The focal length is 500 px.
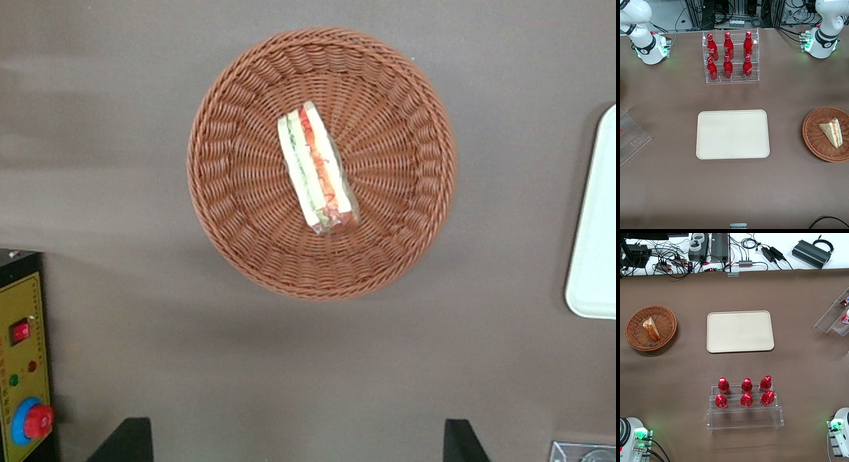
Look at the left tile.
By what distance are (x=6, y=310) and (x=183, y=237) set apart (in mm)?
213

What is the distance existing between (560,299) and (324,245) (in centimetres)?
31.0

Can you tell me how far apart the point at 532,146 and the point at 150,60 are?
1.497ft

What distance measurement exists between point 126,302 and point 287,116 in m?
0.323

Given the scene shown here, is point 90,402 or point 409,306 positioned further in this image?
point 90,402

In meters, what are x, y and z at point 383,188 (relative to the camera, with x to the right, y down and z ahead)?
(0.090, -0.049, 0.587)

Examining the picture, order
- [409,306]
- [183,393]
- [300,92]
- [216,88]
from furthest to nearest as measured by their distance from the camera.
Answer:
[183,393], [409,306], [300,92], [216,88]

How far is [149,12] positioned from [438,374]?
22.16 inches

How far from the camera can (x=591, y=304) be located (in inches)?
23.73

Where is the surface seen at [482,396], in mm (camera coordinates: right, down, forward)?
(236, 223, 643)

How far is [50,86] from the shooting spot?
0.611 m

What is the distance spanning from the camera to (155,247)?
2.096 feet

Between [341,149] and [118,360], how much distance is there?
0.410m

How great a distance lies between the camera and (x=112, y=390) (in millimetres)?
683

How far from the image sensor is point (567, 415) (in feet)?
2.096

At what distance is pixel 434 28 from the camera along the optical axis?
0.564 metres

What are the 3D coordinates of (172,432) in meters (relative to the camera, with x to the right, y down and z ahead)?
(-0.190, 0.283, 0.689)

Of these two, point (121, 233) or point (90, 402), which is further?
point (90, 402)

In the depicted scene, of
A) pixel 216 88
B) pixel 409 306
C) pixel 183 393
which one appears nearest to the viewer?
pixel 216 88

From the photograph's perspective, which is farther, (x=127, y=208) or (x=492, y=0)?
(x=127, y=208)

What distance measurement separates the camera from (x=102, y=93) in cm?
60.8

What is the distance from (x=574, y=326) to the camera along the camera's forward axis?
61.5cm

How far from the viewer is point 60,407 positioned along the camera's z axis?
69.5 centimetres
